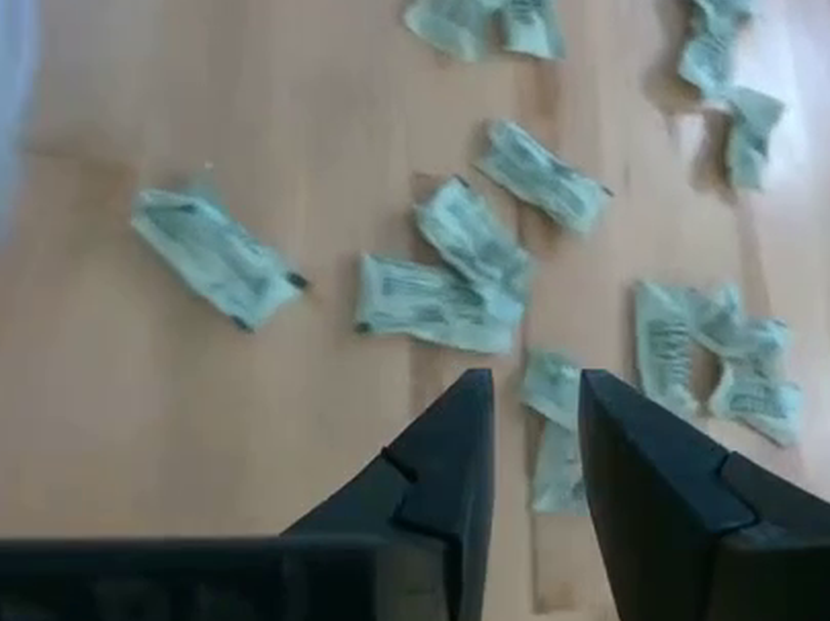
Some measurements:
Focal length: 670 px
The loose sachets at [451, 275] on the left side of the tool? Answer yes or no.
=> Yes
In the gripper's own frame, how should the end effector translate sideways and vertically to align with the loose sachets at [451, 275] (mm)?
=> left 23, down 21
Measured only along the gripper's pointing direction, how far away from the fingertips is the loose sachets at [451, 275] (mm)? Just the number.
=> 125
